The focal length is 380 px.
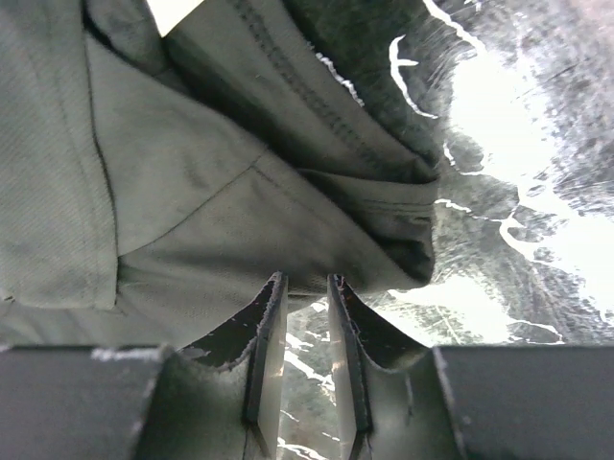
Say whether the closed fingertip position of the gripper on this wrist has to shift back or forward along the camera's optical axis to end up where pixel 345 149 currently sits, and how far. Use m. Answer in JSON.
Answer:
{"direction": "back", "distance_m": 0.020}

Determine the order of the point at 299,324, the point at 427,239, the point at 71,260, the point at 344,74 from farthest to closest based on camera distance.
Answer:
the point at 299,324 > the point at 71,260 > the point at 427,239 > the point at 344,74

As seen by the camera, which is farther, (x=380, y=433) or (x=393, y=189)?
(x=393, y=189)

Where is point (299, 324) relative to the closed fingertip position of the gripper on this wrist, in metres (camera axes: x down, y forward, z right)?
(0.030, 0.055, -0.004)

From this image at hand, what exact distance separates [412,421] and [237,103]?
0.360 feet

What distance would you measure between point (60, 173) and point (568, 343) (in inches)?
9.28

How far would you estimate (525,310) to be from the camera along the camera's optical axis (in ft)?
0.55

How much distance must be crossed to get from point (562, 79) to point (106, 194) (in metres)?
0.17

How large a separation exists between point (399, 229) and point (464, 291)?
4.9 centimetres

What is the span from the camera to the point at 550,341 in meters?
0.18

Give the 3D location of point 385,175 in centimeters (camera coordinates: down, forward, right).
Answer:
(-2.1, 13.3, 2.6)

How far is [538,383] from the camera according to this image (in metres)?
0.03

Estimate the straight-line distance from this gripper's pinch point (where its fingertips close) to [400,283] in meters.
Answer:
0.04

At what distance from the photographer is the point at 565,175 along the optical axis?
124 millimetres

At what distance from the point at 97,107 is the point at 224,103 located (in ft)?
0.15

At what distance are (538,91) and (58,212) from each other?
18.6cm

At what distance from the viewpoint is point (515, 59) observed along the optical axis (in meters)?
0.11

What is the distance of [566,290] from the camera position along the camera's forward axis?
15.5 cm

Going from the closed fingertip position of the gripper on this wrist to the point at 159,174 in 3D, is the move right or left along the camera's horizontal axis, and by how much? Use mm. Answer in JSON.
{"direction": "left", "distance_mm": 57}

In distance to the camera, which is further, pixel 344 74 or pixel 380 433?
pixel 344 74

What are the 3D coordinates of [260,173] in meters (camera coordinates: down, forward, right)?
(-0.022, 0.137, -0.018)

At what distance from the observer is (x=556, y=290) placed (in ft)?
0.51

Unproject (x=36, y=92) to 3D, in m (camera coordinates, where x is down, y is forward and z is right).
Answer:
(-0.049, 0.127, -0.094)

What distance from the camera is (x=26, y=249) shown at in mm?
172

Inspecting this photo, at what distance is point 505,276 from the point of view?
0.16m

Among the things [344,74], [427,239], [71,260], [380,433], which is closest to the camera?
[380,433]

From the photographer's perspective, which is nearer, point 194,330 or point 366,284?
point 366,284
